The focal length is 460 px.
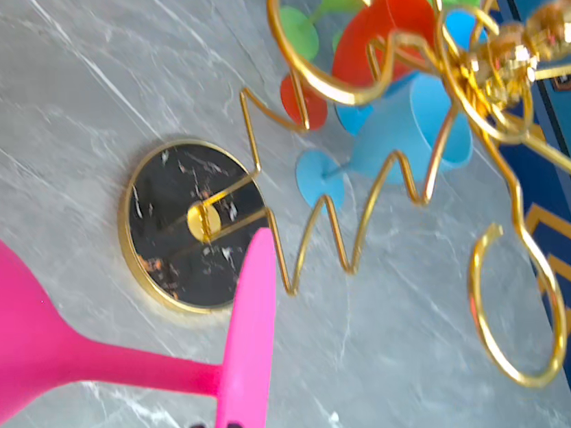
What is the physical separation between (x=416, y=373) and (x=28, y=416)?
0.427 metres

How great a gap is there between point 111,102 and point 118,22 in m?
0.088

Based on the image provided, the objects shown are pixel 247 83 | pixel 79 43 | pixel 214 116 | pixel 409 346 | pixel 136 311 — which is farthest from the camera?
pixel 409 346

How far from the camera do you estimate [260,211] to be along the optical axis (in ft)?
1.552

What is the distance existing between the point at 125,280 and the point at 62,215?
0.075 meters

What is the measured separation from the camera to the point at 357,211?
595mm

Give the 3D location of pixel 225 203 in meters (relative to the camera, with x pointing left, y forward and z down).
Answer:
(0.063, 0.450, -0.011)

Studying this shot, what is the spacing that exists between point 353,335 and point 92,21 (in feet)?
1.371

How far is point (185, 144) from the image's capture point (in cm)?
43.7

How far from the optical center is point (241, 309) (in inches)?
4.19

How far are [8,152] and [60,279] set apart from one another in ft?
0.356

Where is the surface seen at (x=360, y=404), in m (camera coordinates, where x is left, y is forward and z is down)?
(-0.074, 0.518, 0.187)

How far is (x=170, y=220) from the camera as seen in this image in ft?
1.338

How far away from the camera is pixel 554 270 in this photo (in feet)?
2.798

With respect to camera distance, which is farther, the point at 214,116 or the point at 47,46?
the point at 214,116

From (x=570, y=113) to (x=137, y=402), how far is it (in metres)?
0.800

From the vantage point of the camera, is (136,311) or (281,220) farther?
(281,220)

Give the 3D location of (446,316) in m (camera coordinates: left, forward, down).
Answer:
(-0.202, 0.645, 0.121)

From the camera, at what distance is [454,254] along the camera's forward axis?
2.274ft

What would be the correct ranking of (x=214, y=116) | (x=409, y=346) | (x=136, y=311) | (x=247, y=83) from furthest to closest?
(x=409, y=346) > (x=247, y=83) > (x=214, y=116) > (x=136, y=311)

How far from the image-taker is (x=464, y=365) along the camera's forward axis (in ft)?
2.102

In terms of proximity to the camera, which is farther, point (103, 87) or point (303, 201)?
point (303, 201)

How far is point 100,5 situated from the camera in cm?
44.0
